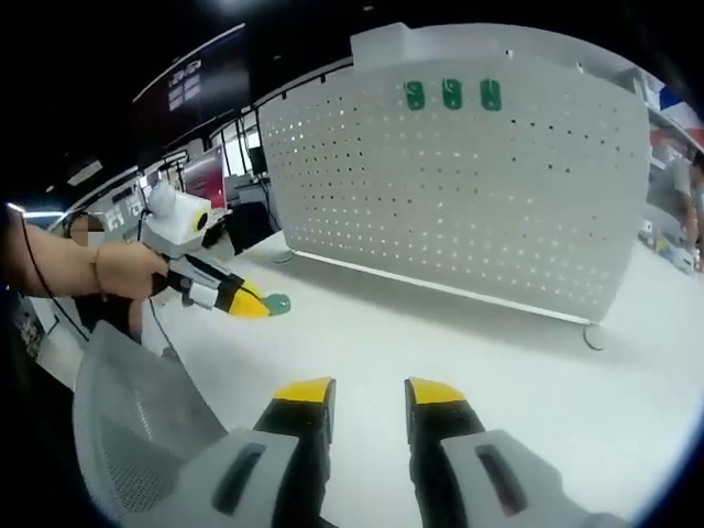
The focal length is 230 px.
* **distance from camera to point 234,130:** 435.0 cm
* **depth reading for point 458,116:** 23.4 cm
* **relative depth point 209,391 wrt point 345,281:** -20.6 cm
